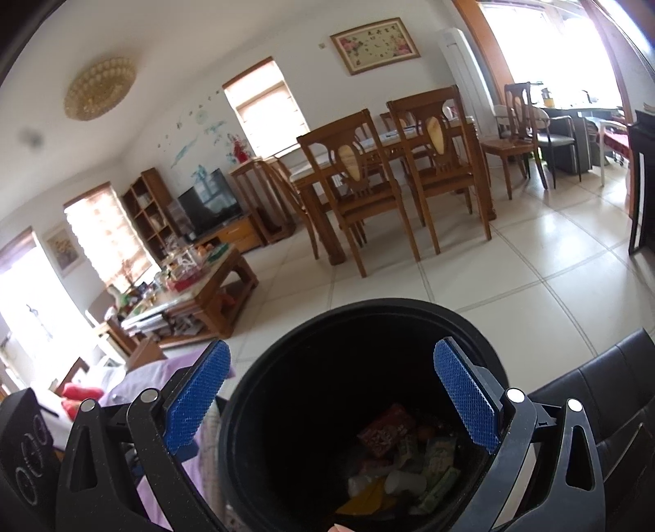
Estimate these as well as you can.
**Question:** quick check: the point at column 536, row 227 or the point at column 489, row 163 closer to cam? Reply in plain English.
**Answer:** The point at column 536, row 227, by the look of it.

**Question:** Which has the larger distance to the camera, the point at column 434, row 480 or the point at column 363, row 281? Answer in a sentence.
**Answer:** The point at column 363, row 281 sits farther back.

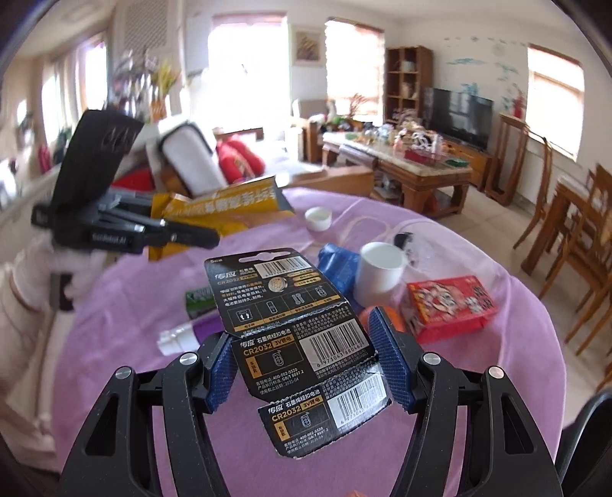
**Question:** quick check: the point at column 467, row 202 or the point at column 487, row 364 closer to cam? Reply in plain English.
**Answer:** The point at column 487, row 364, by the look of it.

**Question:** Which has the larger distance to the camera, the point at column 274, row 353 or the point at column 383, row 439? Answer in a sentence.
**Answer:** The point at column 383, row 439 sits farther back.

